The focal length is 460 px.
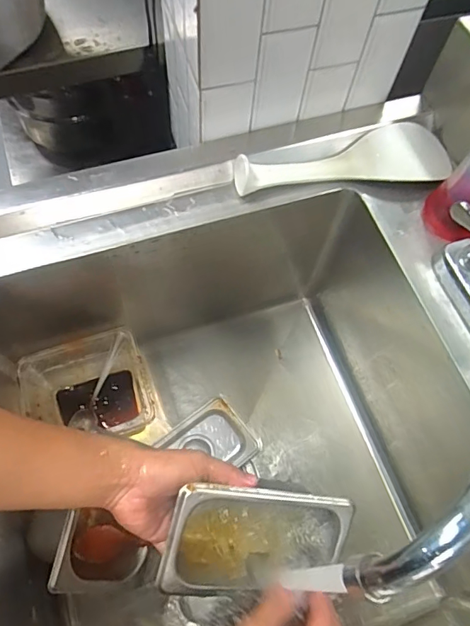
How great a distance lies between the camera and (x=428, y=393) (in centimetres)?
66.6

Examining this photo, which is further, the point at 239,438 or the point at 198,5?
the point at 239,438

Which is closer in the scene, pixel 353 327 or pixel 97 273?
pixel 97 273

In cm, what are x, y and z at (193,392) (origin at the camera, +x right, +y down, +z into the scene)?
(-6.9, 13.0, 76.4)

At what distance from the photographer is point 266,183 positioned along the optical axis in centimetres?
54.1

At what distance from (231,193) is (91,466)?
333 mm

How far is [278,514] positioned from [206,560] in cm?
8.2

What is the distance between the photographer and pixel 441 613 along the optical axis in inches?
24.51

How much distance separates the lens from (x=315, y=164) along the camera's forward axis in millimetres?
562

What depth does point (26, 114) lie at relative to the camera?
4.376 feet

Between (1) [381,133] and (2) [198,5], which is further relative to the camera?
(1) [381,133]

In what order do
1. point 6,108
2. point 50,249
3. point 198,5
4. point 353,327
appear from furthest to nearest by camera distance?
point 6,108, point 353,327, point 50,249, point 198,5

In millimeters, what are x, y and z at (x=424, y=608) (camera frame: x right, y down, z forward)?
(260, 406, 638)

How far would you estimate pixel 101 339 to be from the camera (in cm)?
68.4

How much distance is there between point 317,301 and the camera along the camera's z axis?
813mm

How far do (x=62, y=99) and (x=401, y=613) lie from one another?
52.57 inches

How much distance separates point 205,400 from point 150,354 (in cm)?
11.8

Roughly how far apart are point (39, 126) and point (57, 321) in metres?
0.988

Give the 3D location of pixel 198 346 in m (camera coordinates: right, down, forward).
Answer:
(-0.062, 0.057, 0.795)

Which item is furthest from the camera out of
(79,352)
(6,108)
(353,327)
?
(6,108)

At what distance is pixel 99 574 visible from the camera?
23.80 inches

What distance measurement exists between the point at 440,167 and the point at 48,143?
1.194m

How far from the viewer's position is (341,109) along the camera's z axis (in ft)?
1.958
